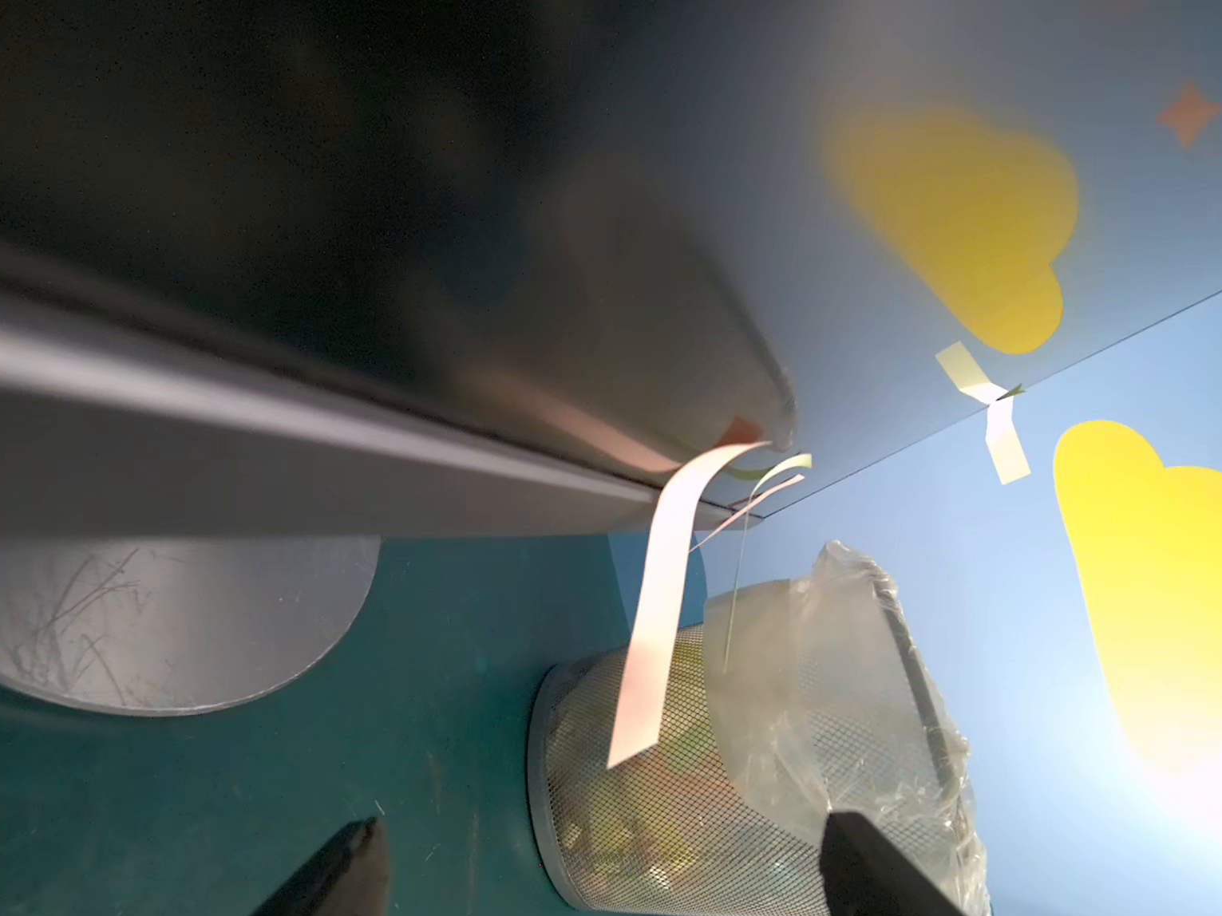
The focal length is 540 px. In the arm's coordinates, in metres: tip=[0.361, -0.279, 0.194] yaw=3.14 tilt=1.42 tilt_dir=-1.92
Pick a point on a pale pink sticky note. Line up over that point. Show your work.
Pale pink sticky note: at (654, 613)
Where the gripper would land: (33, 885)
Gap right in the picture ≈ -0.004 m
Gap up in the picture ≈ 0.032 m
Picture right, in the arm's axes = (cos(yaw), sin(yaw)) = (cos(3.14), sin(3.14)) = (-1.000, 0.002)
Picture up, in the arm's axes = (-sin(yaw), cos(yaw)) = (-0.002, -1.000)
Move = gap right × picture right + gap up × picture up = -0.004 × (-1.000, 0.002) + 0.032 × (-0.002, -1.000) = (0.004, -0.032) m
Target = tip + move = (0.361, -0.279) + (0.004, -0.032) = (0.365, -0.311) m
Length of the move = √(0.004² + (-0.032)²) = 0.032 m
Lined up before the move (within 0.02 m)? 0.032 ≥ 0.02, so no
